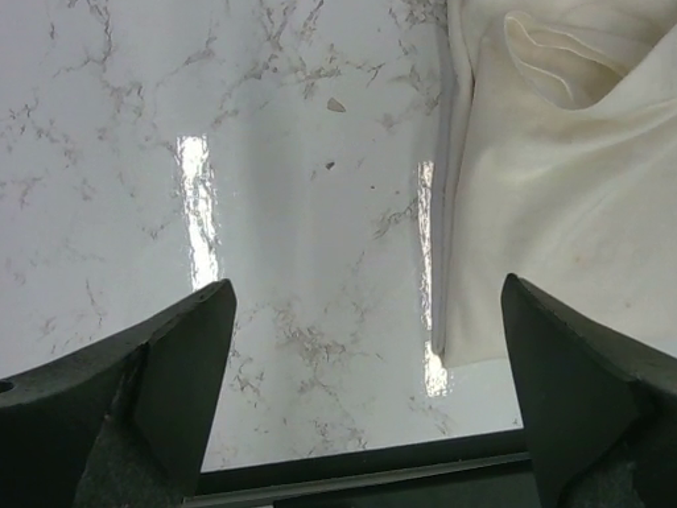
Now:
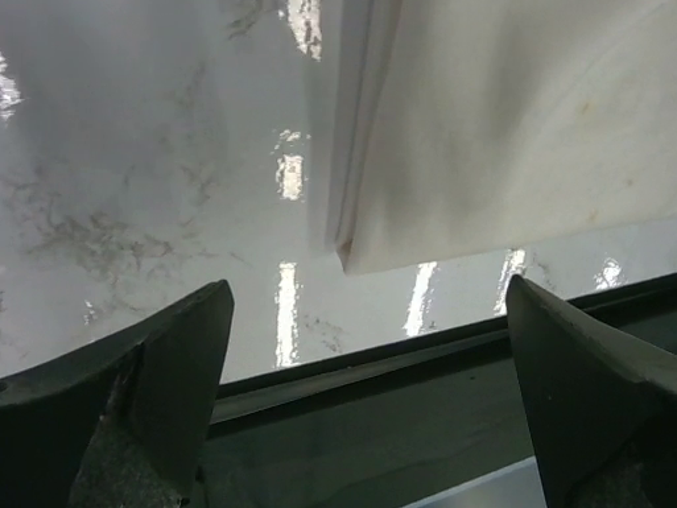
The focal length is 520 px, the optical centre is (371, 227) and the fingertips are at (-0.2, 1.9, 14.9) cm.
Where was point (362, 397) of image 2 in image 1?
[469, 480]
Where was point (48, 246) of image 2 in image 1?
[287, 343]
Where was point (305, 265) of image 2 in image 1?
[421, 364]
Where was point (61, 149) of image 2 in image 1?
[299, 293]
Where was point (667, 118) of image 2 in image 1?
[643, 263]
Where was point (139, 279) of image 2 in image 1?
[327, 366]
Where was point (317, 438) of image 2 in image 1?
out of view
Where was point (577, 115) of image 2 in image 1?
[572, 263]
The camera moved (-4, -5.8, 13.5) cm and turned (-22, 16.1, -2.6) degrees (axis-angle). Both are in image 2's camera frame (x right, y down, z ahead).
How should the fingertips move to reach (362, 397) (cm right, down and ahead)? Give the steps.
Same point in image 1: (469, 480)
Lens distortion: small
Without the rotation = (469, 480) rotated by (22, -16.1, 2.6) degrees = (312, 261)
Disparity in y = 261 - 397 = -136 px
Pixels from centre = 261 - 227 = 34 px
Depth = (focal length * move down - pixels from centre * move ahead) / disparity = (520 * (-5.8) - 34 * 13.5) / (-136) = (-3016 - 459) / (-136) = -3475 / (-136) = 25.6 cm
Right of the camera = (x - centre x) * depth / focal length = (362 - 371) * 25.6 / 520 = -0.4 cm
Down from the camera = (y - centre y) * depth / focal length = (397 - 227) * 25.6 / 520 = 8.4 cm
From the fingertips = (right, down, depth) - fingertips = (-0.4, 8.4, 25.6) - (-0.2, 1.9, 14.9) = (-0.2, 6.5, 10.7) cm
Between the fingers? no
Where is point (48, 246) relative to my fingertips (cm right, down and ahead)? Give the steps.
Same point in image 1: (287, 343)
Lens distortion: small
Without the rotation = (287, 343) rotated by (22, -16.1, 2.6) degrees = (124, 133)
Disparity in y = 133 - 246 = -113 px
Pixels from centre = 133 - 227 = -94 px
Depth = (focal length * move down - pixels from centre * move ahead) / disparity = (520 * (-5.8) - (-94) * 13.5) / (-113) = (-3016 - (-1269)) / (-113) = -1747 / (-113) = 15.5 cm
Right of the camera ≈ -9.8 cm
Down from the camera ≈ 0.5 cm
From the fingertips = (right, down, depth) - fingertips = (-9.8, 0.5, 15.5) - (-0.2, 1.9, 14.9) = (-9.6, -1.4, 0.6) cm
Between the fingers? no
